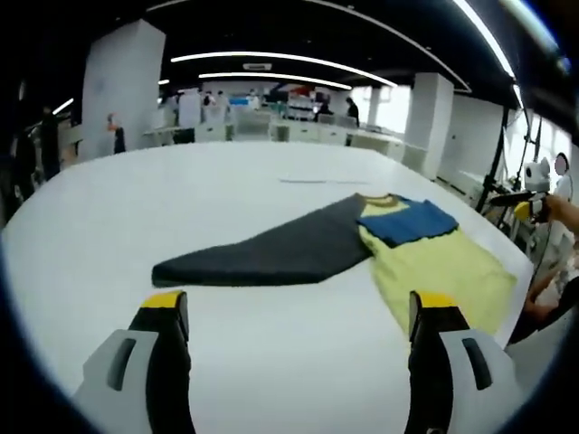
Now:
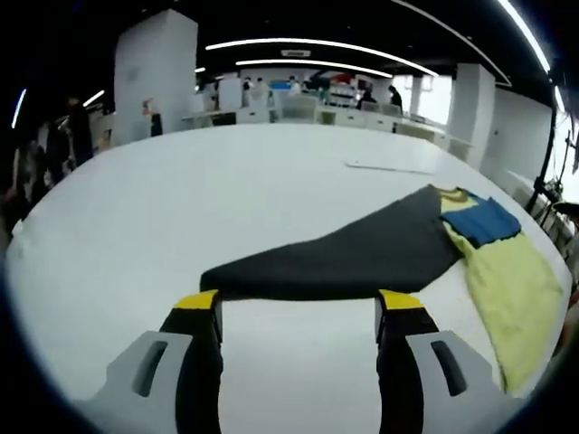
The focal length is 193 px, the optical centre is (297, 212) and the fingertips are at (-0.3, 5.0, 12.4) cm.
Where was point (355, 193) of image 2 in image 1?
[281, 205]
